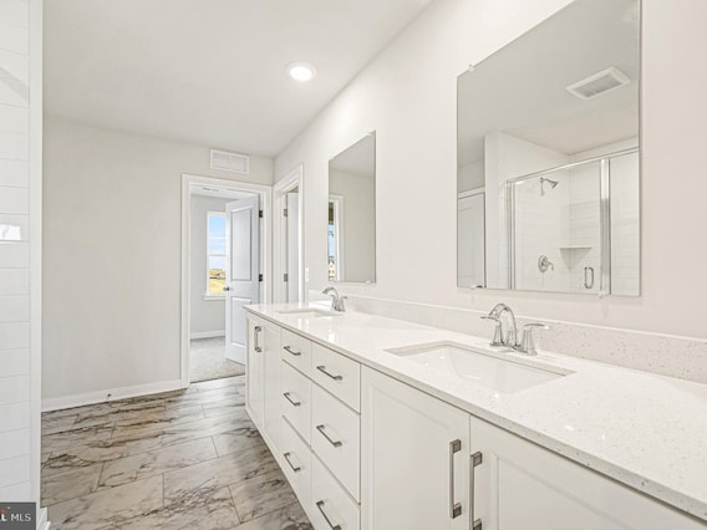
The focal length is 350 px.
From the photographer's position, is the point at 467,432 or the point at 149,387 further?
the point at 149,387

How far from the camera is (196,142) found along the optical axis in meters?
3.45

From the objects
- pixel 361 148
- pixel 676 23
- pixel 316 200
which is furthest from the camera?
pixel 316 200

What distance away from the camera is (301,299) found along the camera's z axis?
325 centimetres

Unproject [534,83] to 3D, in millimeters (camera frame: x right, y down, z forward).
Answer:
(660, -661, 1274)

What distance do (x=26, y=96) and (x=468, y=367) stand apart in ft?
7.06

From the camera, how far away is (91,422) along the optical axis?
104 inches

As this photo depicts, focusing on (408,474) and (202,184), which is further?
(202,184)

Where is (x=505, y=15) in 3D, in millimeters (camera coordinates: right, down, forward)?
(593, -972, 1357)

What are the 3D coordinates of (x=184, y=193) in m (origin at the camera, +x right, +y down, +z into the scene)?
(-1.69, -0.71, 3.43)

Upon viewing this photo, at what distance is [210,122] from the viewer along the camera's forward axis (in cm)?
301

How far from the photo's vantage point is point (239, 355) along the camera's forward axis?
4.19 metres

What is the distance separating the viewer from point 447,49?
5.30ft

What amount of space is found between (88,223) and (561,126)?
357 centimetres

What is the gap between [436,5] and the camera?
5.48 ft

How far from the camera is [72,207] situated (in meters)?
2.96

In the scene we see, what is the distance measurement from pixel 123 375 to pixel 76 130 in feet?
7.27

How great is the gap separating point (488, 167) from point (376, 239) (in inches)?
33.8

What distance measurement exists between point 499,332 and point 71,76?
10.0ft

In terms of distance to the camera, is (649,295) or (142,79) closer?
(649,295)

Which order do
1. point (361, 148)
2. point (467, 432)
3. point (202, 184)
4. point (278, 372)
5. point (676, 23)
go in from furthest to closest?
point (202, 184) → point (361, 148) → point (278, 372) → point (676, 23) → point (467, 432)

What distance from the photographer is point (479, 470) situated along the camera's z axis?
723 millimetres

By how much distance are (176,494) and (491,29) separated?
8.61 ft
